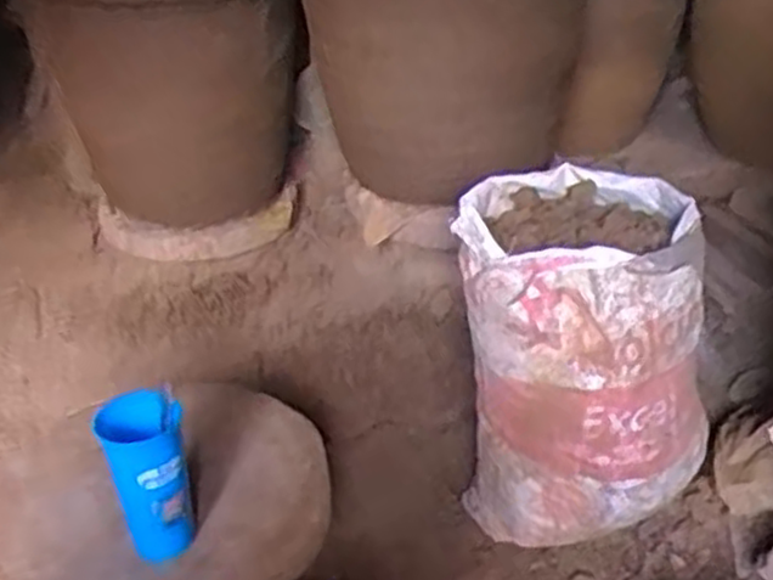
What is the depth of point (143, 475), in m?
0.818
